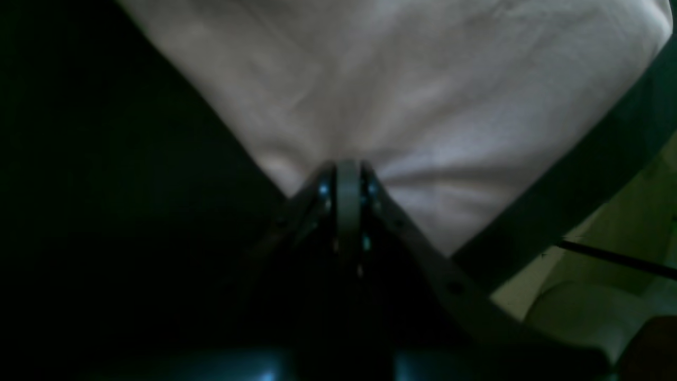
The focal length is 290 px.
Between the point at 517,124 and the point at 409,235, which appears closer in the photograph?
the point at 409,235

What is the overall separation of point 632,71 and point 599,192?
73 mm

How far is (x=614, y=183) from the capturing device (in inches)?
6.99

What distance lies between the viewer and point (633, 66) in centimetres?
16.5

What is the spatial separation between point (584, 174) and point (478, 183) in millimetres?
76

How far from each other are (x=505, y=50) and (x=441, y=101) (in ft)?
0.151

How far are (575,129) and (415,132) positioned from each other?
0.099 metres

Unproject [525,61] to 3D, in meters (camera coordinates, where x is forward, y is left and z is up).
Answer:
(0.150, -0.095, 0.069)

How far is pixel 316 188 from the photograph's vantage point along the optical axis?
100mm

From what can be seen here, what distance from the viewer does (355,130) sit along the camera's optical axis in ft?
0.434

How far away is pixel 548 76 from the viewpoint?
153 mm

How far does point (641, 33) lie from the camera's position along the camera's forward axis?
0.535 ft

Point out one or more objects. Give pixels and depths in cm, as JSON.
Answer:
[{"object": "T-shirt", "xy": [413, 89], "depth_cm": 13.6}]

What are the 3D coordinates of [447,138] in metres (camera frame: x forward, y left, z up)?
(0.142, -0.051, 0.027)

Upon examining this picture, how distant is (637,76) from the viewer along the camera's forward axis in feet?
0.556

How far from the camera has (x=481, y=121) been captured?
146 millimetres

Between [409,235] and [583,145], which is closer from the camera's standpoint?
[409,235]
